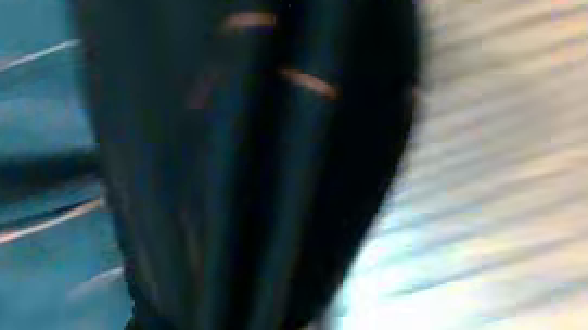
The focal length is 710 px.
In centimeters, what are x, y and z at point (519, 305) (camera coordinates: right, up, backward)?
(5.3, -3.3, -17.9)

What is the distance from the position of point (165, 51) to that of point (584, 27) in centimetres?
8.5

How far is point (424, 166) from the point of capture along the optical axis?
0.159 m

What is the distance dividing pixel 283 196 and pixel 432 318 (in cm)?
5.6

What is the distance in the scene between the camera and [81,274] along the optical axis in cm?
15.4

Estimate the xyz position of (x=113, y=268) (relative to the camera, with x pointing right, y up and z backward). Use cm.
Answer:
(-4.0, -2.3, -15.4)

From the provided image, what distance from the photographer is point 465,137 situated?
15.7cm

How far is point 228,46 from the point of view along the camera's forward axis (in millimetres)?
133

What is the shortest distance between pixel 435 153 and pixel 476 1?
0.110 ft

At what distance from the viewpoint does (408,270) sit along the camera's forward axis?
17.0 cm

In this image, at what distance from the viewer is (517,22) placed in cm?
14.7

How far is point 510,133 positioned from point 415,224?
29 millimetres

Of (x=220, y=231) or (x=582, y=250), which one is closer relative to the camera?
(x=220, y=231)

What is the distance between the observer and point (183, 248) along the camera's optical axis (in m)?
0.142

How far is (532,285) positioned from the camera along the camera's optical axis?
0.176 metres

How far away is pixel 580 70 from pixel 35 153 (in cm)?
11.4

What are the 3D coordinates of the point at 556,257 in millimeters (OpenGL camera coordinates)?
(60, -21, -174)

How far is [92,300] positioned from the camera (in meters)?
0.157

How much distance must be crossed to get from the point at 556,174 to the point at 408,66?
0.146 ft

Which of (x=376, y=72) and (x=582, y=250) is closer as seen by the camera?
(x=376, y=72)
